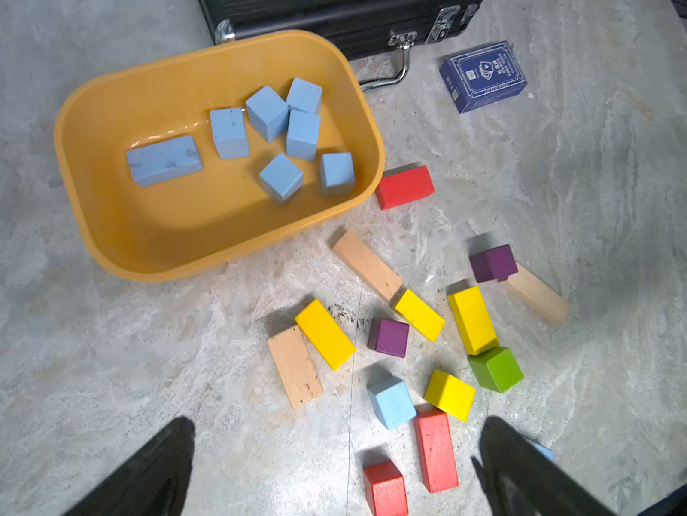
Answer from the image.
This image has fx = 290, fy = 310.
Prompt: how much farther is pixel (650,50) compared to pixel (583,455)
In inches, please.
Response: Approx. 5.2in.

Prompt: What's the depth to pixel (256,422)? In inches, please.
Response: Approx. 10.2in.

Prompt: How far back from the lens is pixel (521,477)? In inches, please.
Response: Approx. 2.9in.

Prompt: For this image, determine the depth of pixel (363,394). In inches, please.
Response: Approx. 11.1in.

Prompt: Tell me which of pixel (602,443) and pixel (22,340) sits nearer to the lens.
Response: Pixel (22,340).

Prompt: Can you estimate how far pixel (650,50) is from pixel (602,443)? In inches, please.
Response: Approx. 20.5in.

